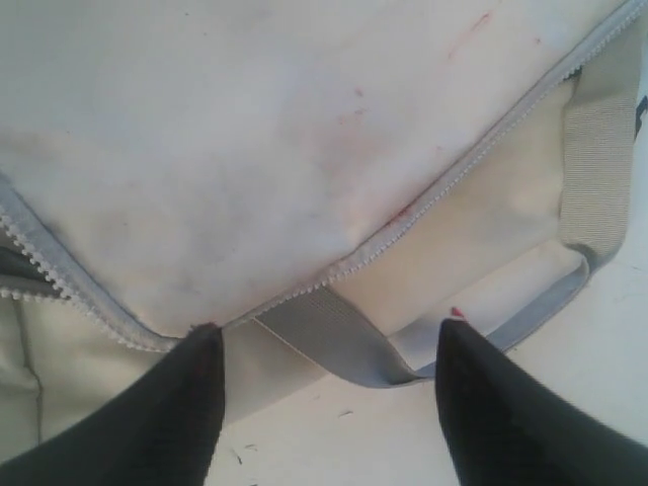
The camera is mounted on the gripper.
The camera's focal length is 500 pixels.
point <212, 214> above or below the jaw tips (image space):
above
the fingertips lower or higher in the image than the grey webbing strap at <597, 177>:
lower
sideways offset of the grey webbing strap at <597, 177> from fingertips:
right by 15.2cm
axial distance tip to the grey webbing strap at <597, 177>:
17.1cm
